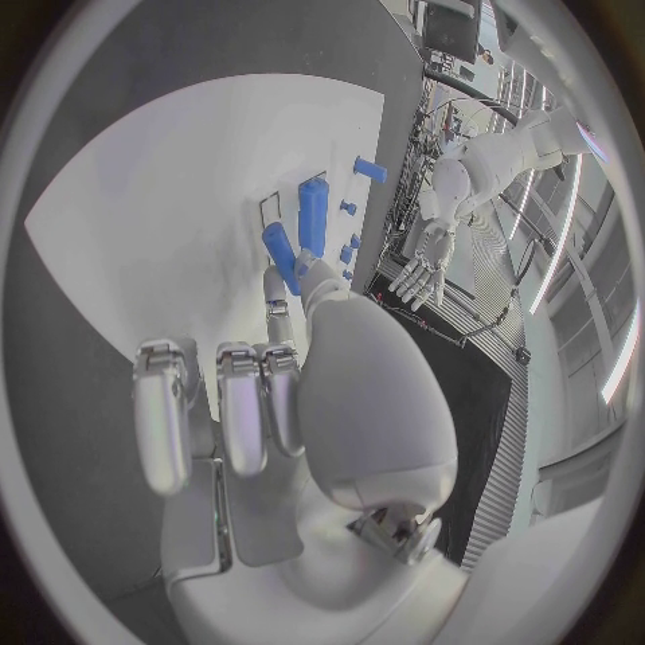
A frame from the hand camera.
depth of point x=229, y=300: 136 millimeters
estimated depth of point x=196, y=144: 65 millimeters
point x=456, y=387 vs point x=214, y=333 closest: point x=214, y=333
